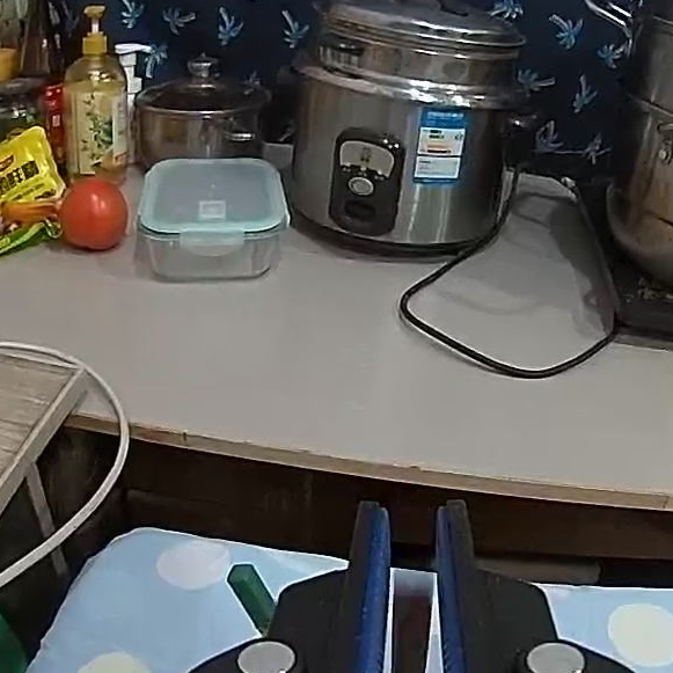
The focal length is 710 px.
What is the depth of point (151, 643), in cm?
38.5
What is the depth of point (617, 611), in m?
0.442
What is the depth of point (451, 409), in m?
0.559
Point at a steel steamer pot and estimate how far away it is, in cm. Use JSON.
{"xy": [412, 125], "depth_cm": 67.4}
